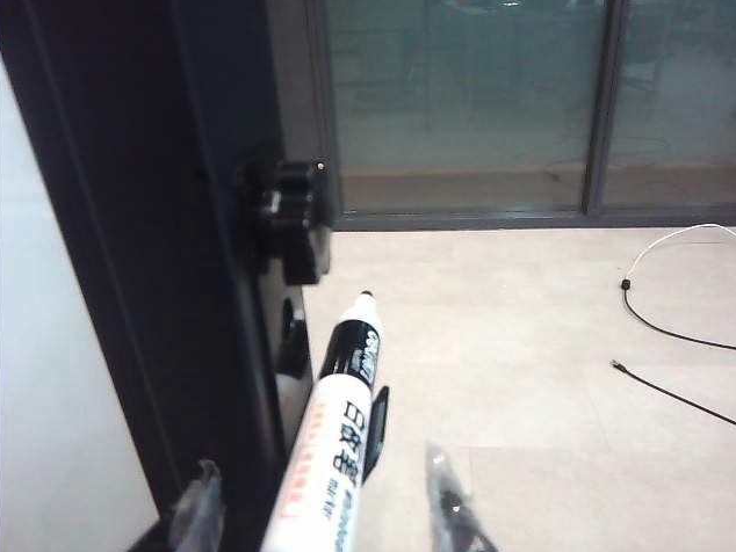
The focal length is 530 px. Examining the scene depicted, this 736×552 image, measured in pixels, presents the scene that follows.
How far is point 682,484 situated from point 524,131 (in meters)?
1.292

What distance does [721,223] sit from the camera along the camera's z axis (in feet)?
6.677

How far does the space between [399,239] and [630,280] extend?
839 mm

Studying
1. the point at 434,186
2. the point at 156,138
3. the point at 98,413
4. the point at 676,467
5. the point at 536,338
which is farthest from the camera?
the point at 434,186

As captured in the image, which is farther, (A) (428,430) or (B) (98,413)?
(A) (428,430)

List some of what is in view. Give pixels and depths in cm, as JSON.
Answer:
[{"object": "beige floor", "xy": [673, 345], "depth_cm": 144.7}, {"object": "black knob", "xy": [293, 219], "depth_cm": 8.6}, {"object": "pen", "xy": [334, 444], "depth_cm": 10.6}]

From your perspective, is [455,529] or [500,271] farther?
[500,271]

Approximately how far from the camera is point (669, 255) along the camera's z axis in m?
1.882

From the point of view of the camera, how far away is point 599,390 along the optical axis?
130.9cm

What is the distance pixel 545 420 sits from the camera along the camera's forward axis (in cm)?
122.8

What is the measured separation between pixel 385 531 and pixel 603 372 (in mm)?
714

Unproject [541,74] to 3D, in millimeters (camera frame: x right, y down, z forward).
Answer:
(602, -699, 1832)

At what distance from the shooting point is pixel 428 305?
1671mm

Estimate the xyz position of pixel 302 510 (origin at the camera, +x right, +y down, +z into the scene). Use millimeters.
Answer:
(-11, 41, 92)

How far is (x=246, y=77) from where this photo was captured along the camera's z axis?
8.7cm

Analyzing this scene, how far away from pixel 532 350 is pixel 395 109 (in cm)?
100.1

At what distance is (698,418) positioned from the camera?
1211 millimetres

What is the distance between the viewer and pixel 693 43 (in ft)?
5.718
